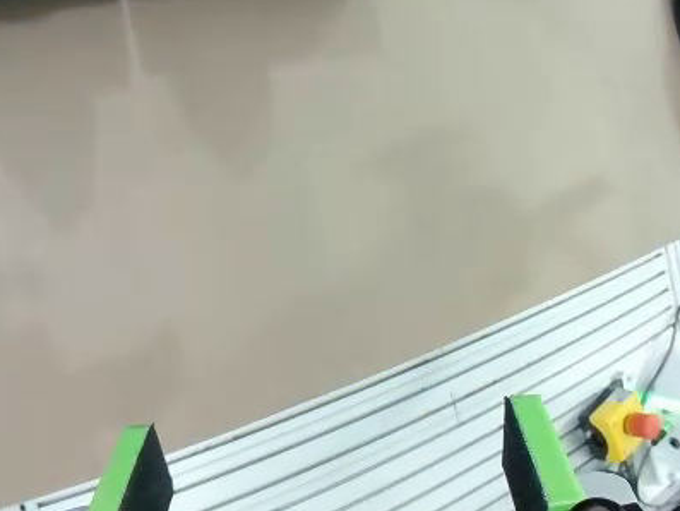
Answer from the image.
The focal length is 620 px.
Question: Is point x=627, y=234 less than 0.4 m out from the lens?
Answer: nope

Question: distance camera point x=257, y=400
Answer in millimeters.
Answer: about 468 mm

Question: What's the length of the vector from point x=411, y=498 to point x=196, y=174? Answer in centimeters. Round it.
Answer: about 46 cm

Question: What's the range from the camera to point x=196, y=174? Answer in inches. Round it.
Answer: about 18 in

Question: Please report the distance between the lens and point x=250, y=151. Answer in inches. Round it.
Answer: about 19 in

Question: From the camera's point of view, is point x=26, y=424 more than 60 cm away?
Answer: nope

